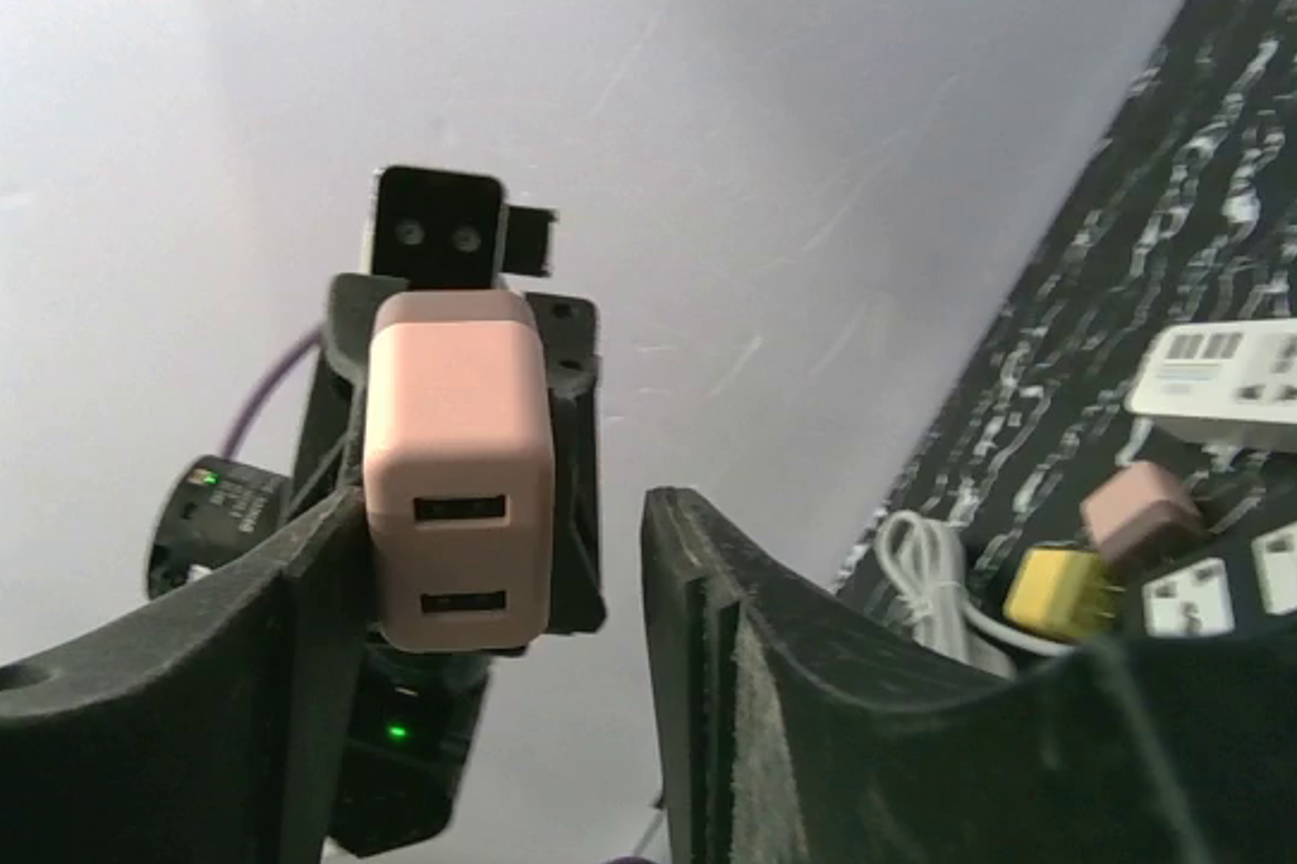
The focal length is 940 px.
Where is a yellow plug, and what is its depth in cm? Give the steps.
Pixel: (1061, 592)
Edges: (1052, 638), (1074, 552)
Apparent size = sqrt((1074 - 1052)**2 + (638 - 552)**2) = 89 px
True size ~ 4.2 cm
Distance from the camera = focal length * true size / apparent size = 940 * 4.2 / 89 = 44.4 cm
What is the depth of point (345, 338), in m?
0.24
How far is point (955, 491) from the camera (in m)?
0.62
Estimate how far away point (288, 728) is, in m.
0.10
